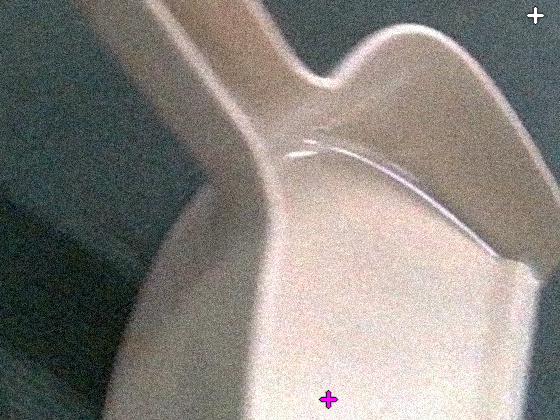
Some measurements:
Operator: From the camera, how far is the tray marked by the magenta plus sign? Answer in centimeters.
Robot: Roughly 25.2cm
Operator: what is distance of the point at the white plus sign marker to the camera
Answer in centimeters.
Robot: Roughly 49.1cm
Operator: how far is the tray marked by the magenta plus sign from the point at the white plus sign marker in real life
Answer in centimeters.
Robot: Roughly 32.3cm
